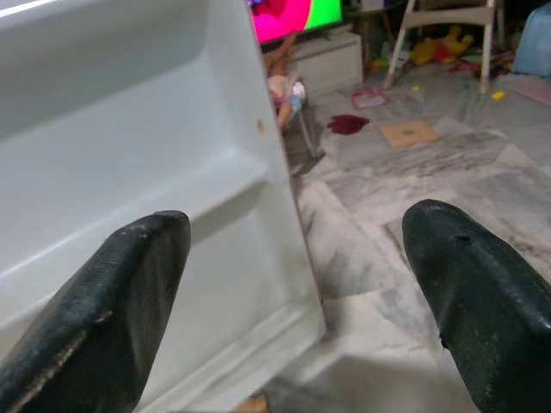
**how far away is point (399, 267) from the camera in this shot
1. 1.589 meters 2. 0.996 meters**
2. 0.996 meters

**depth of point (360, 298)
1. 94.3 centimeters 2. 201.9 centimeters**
1. 94.3 centimeters

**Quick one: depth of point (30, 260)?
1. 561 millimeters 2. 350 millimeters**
2. 350 millimeters

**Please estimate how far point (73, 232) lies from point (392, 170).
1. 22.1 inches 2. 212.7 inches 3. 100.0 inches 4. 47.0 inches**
4. 47.0 inches

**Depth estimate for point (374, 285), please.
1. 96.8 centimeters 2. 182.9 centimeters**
1. 96.8 centimeters

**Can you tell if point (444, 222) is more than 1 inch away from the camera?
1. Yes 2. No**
1. Yes

